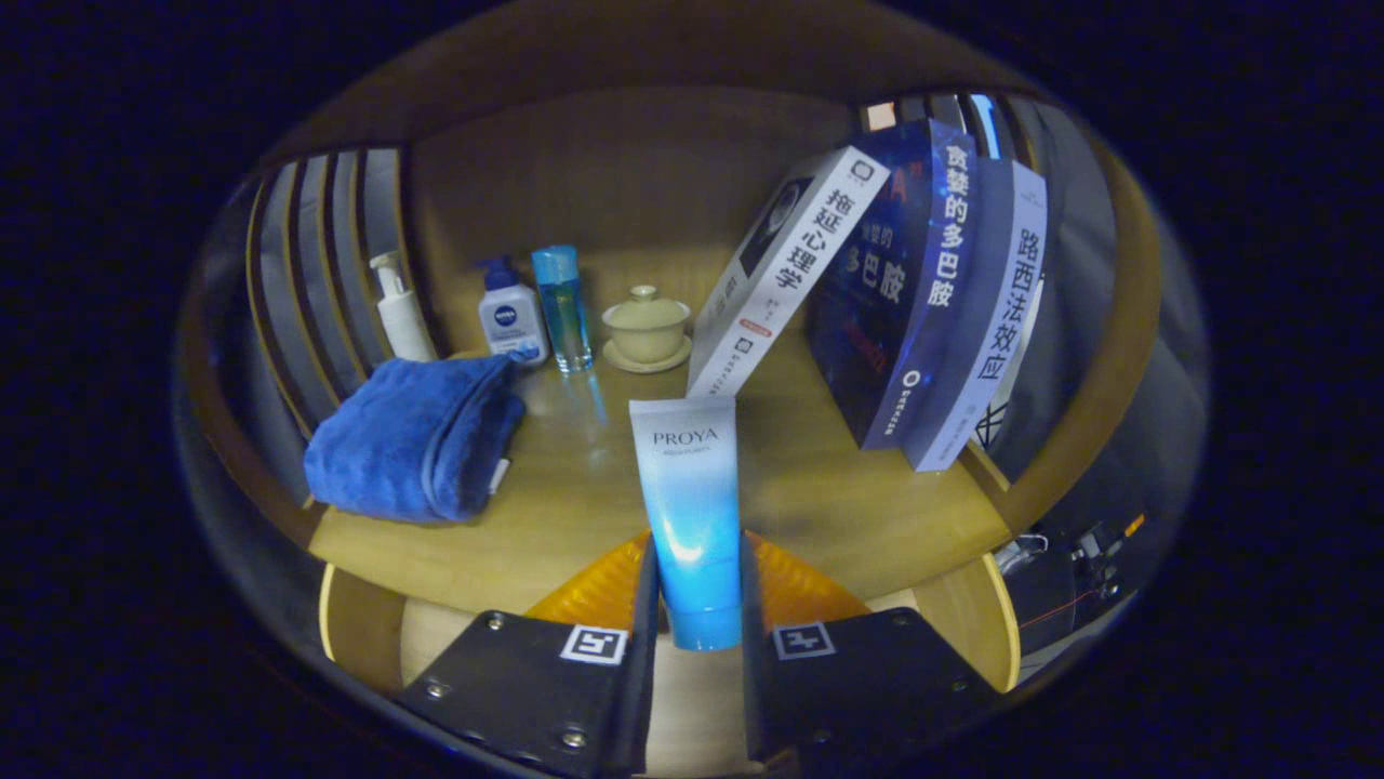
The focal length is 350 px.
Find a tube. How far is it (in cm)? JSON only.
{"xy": [689, 509], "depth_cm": 11.9}
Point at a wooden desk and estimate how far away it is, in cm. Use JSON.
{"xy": [822, 487], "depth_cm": 21.2}
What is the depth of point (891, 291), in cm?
18.9
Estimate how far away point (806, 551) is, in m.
0.17
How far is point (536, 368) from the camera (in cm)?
34.2
